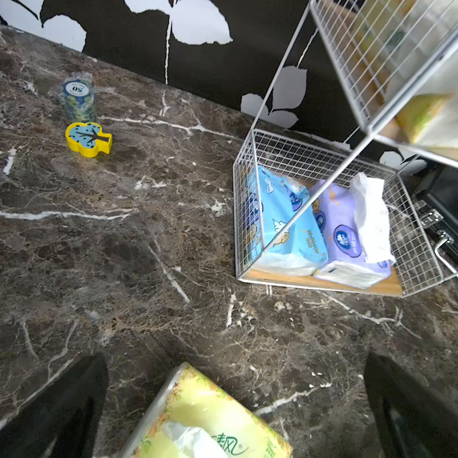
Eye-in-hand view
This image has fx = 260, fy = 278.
Query: distance left right from fingers to the light blue pack @ (297, 255)? Roughly is fine.
Result: Roughly 3 inches to the right.
